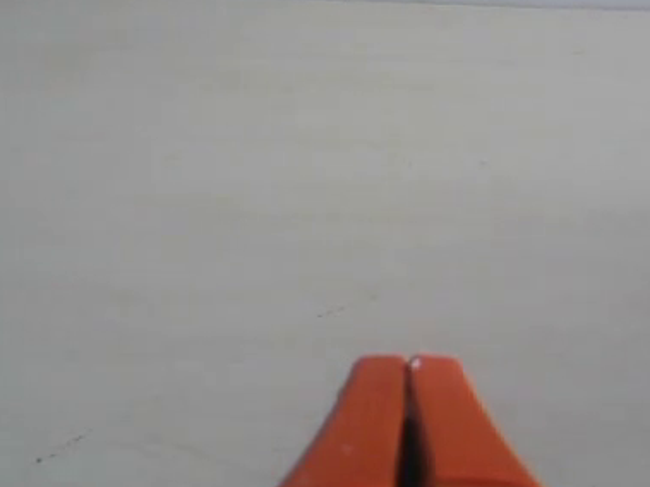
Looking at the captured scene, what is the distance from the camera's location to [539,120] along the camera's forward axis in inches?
18.64

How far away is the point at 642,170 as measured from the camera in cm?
43.5

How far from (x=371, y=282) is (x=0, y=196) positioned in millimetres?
185

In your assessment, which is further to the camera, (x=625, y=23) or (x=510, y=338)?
(x=625, y=23)

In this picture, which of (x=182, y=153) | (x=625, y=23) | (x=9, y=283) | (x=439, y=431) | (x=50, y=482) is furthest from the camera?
(x=625, y=23)

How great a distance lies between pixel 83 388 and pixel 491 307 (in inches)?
6.47

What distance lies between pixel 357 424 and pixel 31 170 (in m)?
0.38

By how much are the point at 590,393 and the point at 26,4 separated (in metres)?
0.46

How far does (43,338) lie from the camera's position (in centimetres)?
34.9

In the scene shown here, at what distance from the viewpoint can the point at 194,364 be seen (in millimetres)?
336

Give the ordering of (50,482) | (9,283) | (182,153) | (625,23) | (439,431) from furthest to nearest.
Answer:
(625,23) → (182,153) → (9,283) → (50,482) → (439,431)

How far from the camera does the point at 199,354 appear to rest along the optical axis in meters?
0.34

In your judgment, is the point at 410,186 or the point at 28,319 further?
the point at 410,186

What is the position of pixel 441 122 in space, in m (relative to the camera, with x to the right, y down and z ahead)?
(0.066, -0.069, 0.472)

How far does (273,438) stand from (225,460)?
0.72 inches

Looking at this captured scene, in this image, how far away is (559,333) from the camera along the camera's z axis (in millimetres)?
345

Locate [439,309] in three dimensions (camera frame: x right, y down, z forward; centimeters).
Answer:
(4.9, 2.8, 35.7)

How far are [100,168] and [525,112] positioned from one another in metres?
0.24

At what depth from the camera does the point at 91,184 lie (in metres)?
0.43

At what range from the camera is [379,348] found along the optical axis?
341mm

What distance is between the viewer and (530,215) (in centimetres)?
40.6

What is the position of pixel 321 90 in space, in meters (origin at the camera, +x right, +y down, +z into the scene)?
(-0.002, -0.092, 0.501)

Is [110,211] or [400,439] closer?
[400,439]
